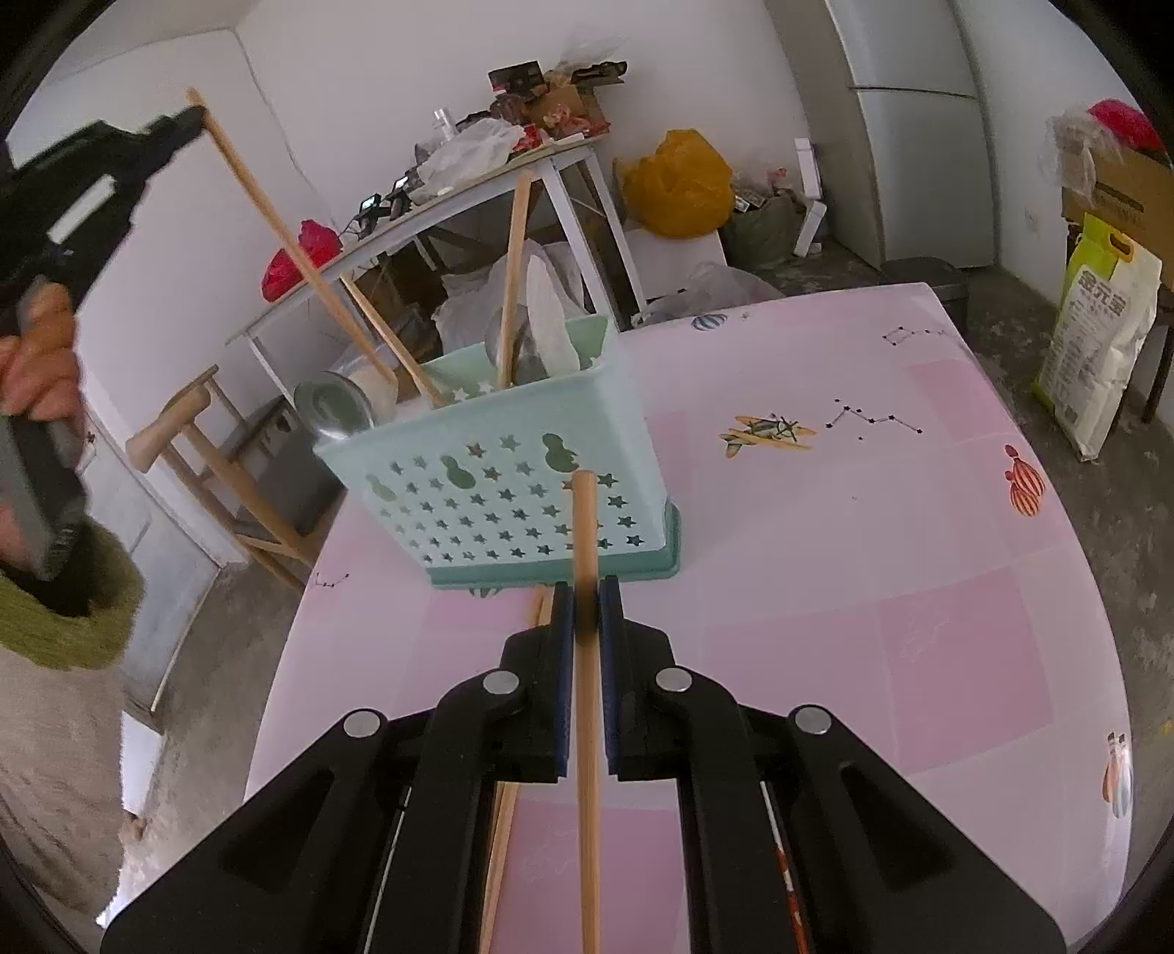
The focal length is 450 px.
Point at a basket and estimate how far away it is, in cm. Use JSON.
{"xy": [467, 481], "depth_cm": 23.4}
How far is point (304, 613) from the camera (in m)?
0.359
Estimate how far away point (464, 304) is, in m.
1.374
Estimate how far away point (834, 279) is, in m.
1.405
